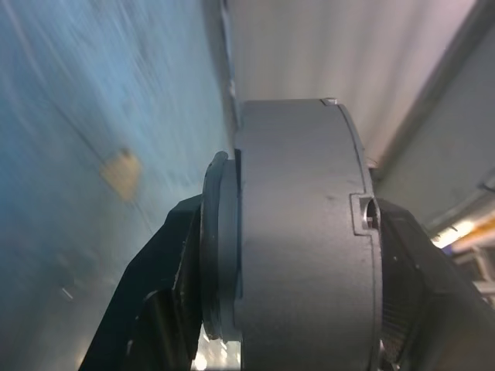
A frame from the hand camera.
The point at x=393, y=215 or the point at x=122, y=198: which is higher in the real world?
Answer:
point at x=393, y=215
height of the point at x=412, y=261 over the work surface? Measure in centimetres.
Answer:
9.2
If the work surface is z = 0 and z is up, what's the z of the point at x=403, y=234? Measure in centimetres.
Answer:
9.3
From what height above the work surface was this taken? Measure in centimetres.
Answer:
6.0
